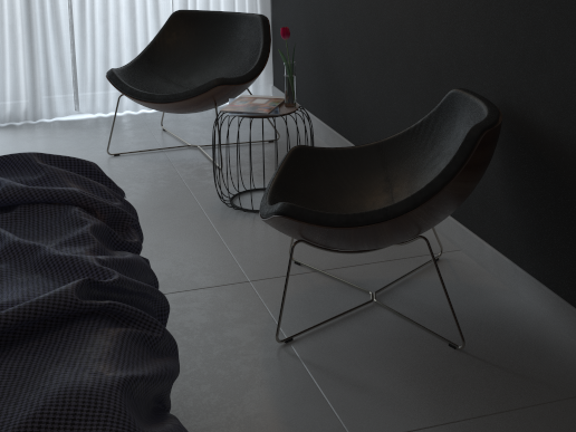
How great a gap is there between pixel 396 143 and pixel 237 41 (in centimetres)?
197

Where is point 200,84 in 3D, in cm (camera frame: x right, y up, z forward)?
(-48, 71, 533)

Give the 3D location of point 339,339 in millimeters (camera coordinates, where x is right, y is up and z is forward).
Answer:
(166, -386, 3246)

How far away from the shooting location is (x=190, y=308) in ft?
11.4

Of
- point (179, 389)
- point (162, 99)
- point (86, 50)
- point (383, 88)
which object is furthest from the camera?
point (86, 50)

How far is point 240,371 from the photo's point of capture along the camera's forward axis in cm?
308

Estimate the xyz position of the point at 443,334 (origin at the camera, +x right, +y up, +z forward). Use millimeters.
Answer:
(500, -372, 3263)

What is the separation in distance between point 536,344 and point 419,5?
150 cm

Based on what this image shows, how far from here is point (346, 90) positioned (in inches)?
195

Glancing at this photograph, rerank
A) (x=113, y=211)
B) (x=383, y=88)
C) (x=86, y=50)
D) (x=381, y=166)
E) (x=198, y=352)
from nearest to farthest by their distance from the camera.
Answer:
(x=113, y=211) < (x=198, y=352) < (x=381, y=166) < (x=383, y=88) < (x=86, y=50)

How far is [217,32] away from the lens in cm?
543

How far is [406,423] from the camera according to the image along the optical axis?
9.15ft

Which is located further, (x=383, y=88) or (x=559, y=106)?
(x=383, y=88)

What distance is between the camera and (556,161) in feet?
10.3

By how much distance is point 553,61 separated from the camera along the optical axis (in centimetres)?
307

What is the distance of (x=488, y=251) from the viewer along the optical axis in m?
3.68

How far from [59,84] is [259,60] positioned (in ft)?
4.70

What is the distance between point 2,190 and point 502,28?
1.74 meters

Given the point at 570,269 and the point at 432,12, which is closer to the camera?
the point at 570,269

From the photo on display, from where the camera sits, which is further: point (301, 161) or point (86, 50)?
point (86, 50)

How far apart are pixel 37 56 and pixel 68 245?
11.6ft

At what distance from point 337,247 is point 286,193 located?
405mm

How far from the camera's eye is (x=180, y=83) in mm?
5342
